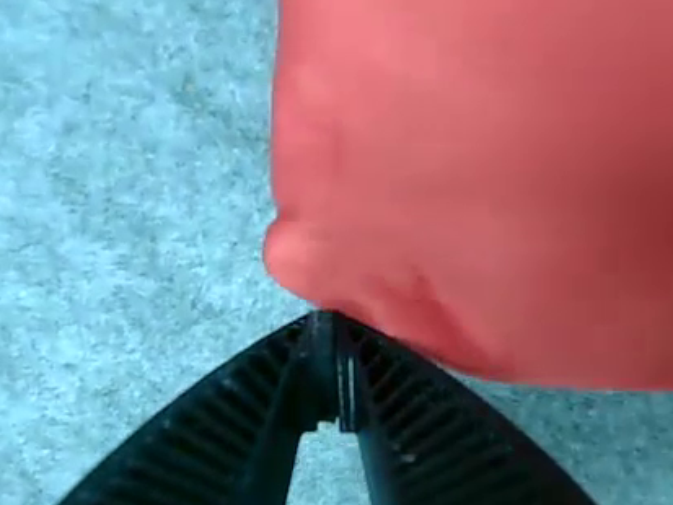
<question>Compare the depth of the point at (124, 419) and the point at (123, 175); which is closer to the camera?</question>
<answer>The point at (123, 175) is nearer.</answer>
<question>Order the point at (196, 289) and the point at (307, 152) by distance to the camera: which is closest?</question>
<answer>The point at (307, 152) is in front.</answer>
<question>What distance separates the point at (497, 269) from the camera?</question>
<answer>Looks like 0.131 m.</answer>
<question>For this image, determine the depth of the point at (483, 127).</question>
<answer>Depth: 0.120 m.</answer>
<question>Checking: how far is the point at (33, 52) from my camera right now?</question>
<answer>About 0.138 m from the camera.</answer>
